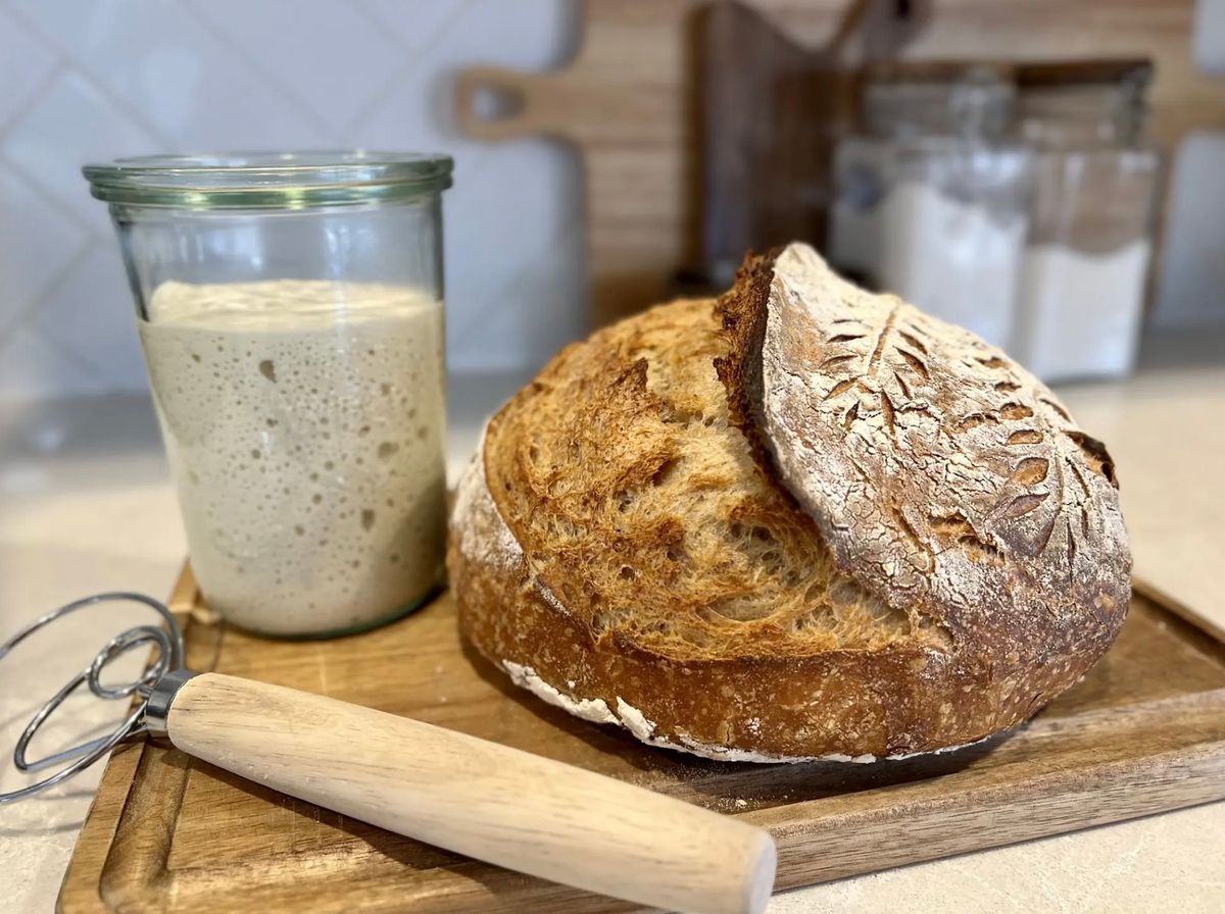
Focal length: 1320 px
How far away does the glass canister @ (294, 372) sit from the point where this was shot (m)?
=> 0.397 m
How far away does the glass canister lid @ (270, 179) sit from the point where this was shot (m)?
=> 0.384 m
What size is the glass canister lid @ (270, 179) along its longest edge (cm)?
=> 10.5 cm
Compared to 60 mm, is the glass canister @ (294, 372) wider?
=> Yes
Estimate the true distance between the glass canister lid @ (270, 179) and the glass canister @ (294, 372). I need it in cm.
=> 5.7 cm
